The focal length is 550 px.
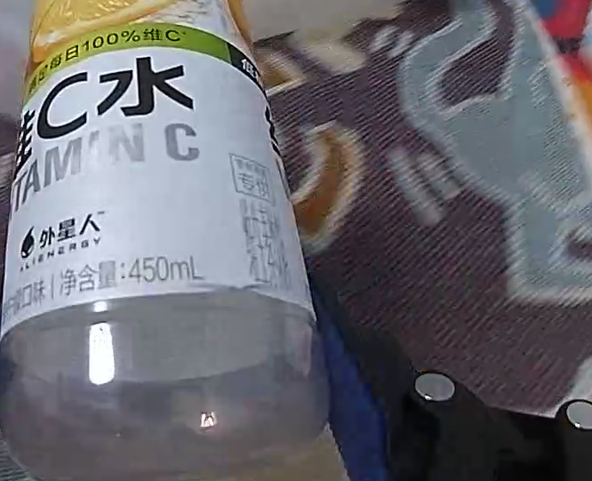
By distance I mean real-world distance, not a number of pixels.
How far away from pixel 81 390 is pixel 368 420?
0.149 feet

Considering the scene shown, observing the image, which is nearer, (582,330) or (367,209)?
(582,330)

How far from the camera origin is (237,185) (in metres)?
0.103

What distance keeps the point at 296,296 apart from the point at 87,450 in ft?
0.150

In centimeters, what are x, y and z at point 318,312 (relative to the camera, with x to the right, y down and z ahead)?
(0.5, 1.4, 10.7)

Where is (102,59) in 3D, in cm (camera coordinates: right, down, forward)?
(-4.1, -3.9, 10.7)

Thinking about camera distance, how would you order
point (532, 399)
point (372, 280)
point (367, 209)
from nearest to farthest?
point (532, 399) → point (372, 280) → point (367, 209)

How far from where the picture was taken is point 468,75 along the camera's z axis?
31.2 cm

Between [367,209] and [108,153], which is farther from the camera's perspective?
[367,209]

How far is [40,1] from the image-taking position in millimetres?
125

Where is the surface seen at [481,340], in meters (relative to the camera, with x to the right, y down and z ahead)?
(0.078, 0.043, 0.216)

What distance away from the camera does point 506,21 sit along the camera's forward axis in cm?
34.3

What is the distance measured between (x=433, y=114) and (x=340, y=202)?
0.270 feet

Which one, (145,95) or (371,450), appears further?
(145,95)

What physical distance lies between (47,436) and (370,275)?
170mm

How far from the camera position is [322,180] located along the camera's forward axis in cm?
26.6

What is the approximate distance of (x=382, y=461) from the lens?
0.246 feet

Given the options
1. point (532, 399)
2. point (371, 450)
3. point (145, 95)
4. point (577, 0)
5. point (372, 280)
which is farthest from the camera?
point (577, 0)

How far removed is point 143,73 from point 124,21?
17 millimetres

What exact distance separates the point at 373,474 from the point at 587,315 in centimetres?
18.3

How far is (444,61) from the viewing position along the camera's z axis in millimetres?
320

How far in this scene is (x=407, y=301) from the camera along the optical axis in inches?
8.95

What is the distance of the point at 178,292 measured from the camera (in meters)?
0.088
